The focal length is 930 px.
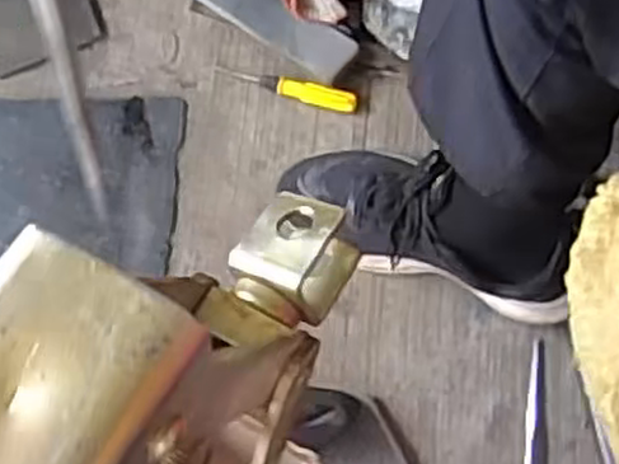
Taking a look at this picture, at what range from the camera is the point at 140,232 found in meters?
0.82

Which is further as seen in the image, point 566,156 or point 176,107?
point 176,107

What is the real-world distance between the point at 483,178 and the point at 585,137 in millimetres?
88

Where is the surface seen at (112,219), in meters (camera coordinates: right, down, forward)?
(-0.175, -0.011, 0.820)

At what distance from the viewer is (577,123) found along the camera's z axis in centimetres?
56.6

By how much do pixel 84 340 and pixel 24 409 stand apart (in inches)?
0.62

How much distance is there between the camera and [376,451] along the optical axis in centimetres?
74.4

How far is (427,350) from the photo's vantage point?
77.6cm

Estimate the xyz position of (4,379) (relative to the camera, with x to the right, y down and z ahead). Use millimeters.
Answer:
(-54, 26, 161)

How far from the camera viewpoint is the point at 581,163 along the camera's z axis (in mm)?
590

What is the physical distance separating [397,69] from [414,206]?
200mm

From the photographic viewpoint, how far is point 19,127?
84.1 cm

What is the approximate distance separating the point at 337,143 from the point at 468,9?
30.5cm

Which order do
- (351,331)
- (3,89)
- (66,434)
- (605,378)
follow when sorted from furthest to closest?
1. (3,89)
2. (351,331)
3. (605,378)
4. (66,434)

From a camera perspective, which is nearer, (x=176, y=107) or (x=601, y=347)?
(x=601, y=347)

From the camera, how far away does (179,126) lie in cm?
84.9

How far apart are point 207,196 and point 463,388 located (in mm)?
270

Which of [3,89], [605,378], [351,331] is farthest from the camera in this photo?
[3,89]

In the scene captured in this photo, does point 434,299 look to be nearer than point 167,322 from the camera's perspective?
No

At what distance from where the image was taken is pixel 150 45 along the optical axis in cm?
88.1

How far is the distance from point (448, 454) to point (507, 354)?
93 mm

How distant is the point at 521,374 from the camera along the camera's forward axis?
76.4 cm

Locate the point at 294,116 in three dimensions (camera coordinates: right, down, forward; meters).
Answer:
(-0.014, -0.106, 0.856)
